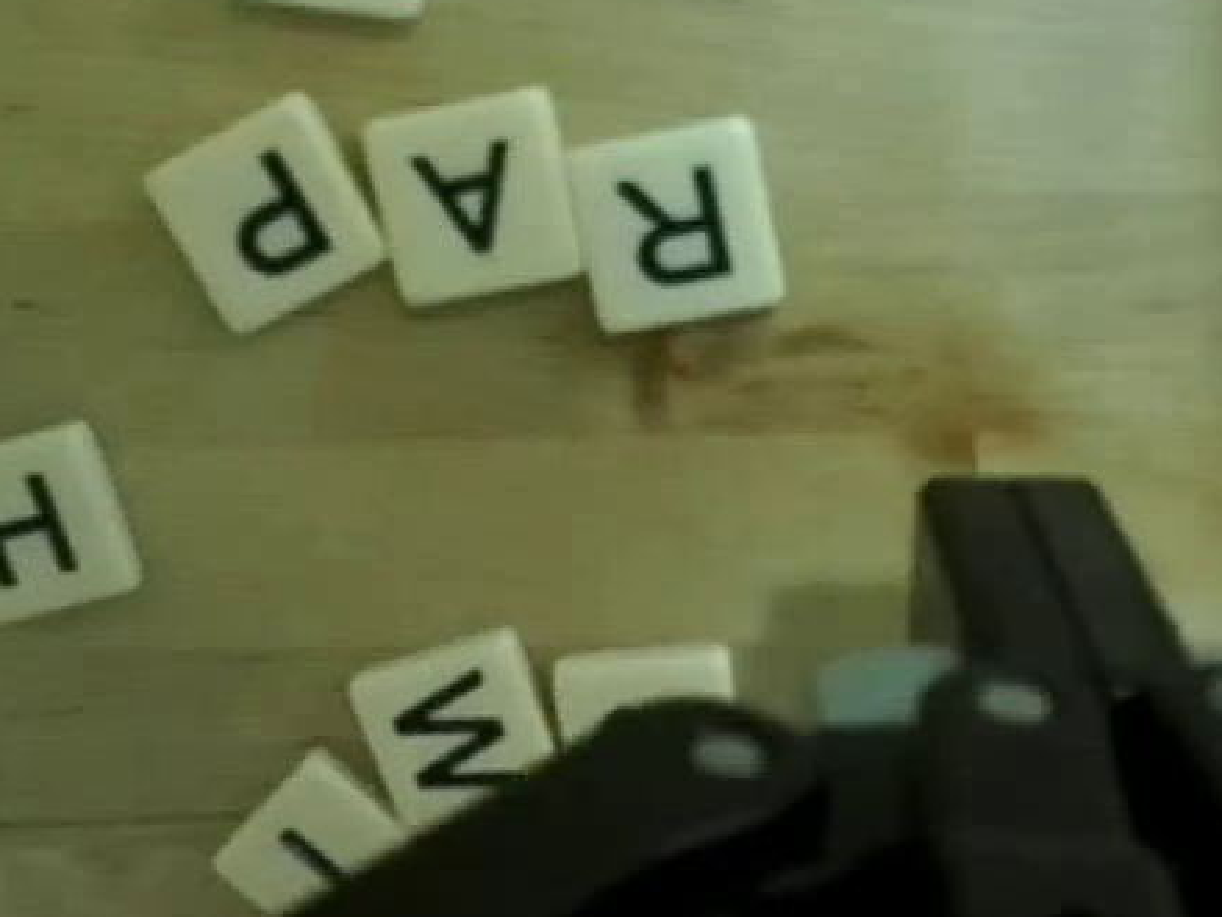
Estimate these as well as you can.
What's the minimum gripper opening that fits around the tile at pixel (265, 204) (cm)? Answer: approx. 1.9 cm
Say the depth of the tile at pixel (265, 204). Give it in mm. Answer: approx. 201 mm
